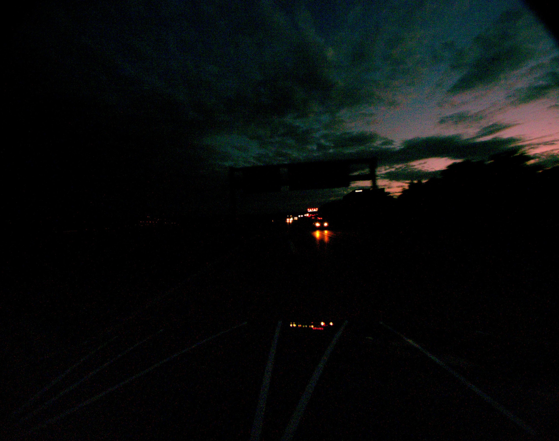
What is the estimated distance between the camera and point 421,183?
5599 centimetres

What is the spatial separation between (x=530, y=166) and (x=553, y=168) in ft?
8.53

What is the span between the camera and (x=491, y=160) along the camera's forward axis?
1395 inches

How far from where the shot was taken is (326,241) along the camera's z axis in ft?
48.5

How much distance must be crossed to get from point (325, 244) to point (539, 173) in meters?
40.4

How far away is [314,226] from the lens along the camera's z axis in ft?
109

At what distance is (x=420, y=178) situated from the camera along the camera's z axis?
56102mm

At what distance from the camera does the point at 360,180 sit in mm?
28876

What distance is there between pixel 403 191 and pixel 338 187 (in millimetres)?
44327

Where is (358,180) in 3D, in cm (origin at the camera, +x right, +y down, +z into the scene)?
(1140, -616, 2887)

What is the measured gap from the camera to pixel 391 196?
75063 millimetres

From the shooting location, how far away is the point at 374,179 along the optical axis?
28.6 metres

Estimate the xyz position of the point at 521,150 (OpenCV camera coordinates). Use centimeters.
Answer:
(4096, -1233, 3337)

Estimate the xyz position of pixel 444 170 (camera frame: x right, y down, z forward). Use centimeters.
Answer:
(3714, -1176, 4443)

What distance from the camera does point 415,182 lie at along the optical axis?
6118cm
